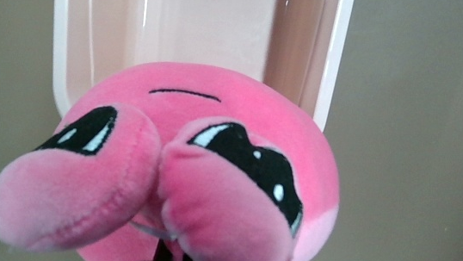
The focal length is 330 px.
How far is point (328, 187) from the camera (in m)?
0.144
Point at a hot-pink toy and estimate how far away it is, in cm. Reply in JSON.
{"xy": [188, 154], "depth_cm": 10.0}
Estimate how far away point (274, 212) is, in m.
0.092
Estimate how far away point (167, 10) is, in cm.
40.2
